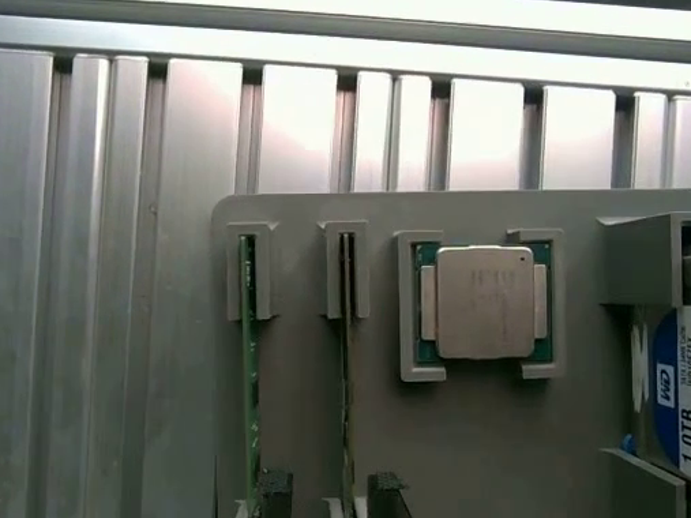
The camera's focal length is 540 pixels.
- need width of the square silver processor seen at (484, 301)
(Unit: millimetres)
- 37 millimetres
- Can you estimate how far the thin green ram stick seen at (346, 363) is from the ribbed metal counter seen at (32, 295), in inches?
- 5.3 inches
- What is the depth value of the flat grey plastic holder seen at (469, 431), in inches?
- 8.5 inches
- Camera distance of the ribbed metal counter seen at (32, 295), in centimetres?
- 22.4 centimetres
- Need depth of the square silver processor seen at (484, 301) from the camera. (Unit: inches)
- 8.0 inches
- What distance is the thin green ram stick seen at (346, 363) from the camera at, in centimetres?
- 20.7 centimetres
